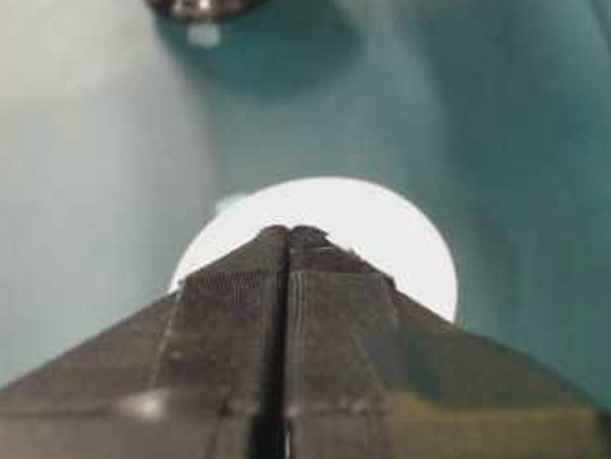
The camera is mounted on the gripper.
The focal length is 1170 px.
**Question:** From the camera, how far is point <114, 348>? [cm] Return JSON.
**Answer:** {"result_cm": 8.4}

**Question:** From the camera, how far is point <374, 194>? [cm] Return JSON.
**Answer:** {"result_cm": 33.0}

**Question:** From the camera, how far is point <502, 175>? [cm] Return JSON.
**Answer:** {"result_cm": 41.0}

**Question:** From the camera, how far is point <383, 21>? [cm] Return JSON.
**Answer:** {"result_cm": 46.5}

